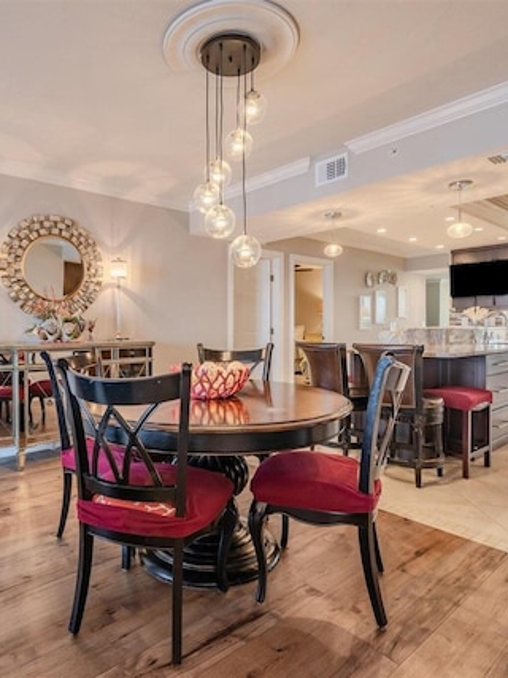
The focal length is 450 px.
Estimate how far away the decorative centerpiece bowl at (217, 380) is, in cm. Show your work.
Edges: (191, 381), (248, 380)
Actual span ≈ 26.4 cm
Span in the image = √((248 - 191)² + (381 - 380)²) = 57 px
Distance = focal length · actual span / span in the image = 450 · 26.4 / 57 = 208.4 cm
